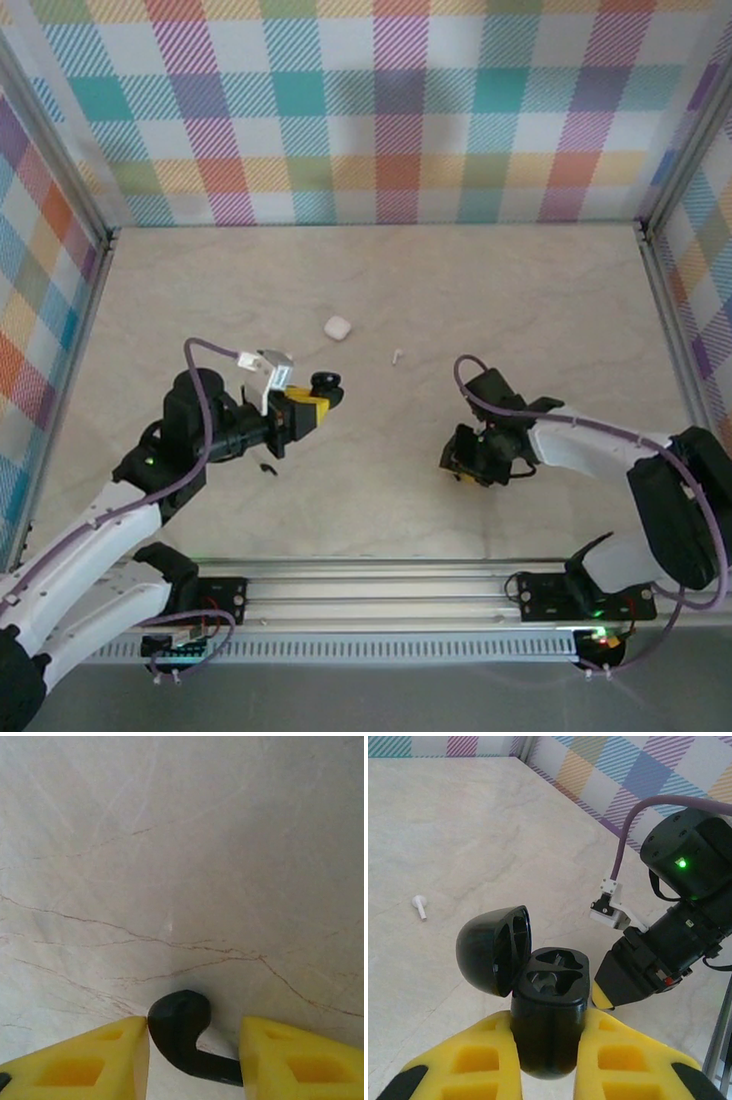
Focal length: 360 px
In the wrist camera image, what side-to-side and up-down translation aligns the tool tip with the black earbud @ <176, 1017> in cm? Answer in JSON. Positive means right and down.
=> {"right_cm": -0.4, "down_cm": -0.7}
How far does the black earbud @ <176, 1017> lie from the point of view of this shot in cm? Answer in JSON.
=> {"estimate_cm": 8.8}
